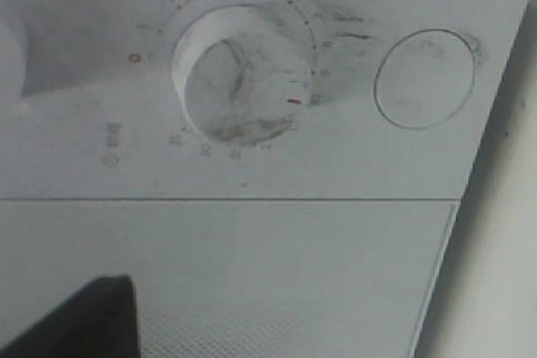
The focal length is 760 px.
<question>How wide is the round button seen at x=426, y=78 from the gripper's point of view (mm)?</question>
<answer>35 mm</answer>
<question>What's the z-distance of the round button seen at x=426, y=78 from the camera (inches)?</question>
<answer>9.7 in</answer>
